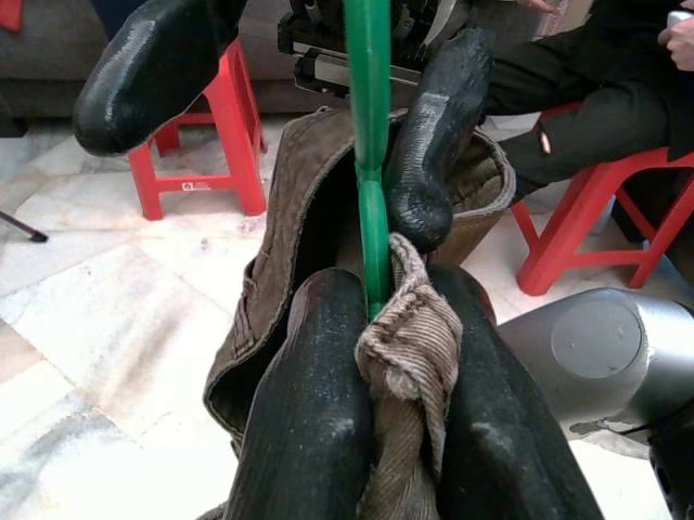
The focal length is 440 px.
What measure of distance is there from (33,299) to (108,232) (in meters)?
0.243

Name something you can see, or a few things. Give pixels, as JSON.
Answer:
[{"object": "seated person", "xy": [607, 98]}]

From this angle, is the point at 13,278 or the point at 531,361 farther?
the point at 13,278

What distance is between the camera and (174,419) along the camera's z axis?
86.3 cm

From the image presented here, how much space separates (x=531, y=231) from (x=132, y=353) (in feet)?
3.163

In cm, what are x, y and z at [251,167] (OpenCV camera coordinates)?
(-26.8, -25.2, 116.0)

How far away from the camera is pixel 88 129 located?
9.8cm

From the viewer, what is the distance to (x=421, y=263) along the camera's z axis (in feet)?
0.233

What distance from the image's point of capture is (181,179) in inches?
45.02

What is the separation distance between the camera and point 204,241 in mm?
1169

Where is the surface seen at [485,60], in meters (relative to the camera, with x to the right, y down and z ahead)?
(0.033, -0.049, 0.105)

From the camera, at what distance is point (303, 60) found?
15.6 centimetres

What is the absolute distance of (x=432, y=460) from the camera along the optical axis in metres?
0.057

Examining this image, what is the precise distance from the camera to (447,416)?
57mm

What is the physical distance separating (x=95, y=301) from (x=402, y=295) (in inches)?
44.87

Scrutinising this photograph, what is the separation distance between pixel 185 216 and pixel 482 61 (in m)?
1.225

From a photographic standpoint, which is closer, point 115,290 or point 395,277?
point 395,277

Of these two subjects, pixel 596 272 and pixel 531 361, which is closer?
pixel 531 361
